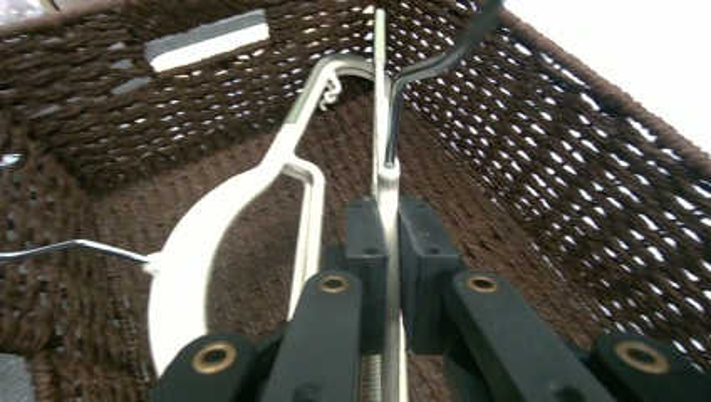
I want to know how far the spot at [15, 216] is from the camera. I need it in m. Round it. Approximately 0.19 metres.
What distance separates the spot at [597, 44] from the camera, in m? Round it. Approximately 0.35 metres.
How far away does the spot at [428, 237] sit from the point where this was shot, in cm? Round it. Approximately 8 centimetres.
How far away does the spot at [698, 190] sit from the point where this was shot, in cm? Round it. Approximately 15 centimetres.
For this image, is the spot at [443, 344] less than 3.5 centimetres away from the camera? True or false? False.
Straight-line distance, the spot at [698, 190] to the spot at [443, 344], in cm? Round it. Approximately 14 centimetres.
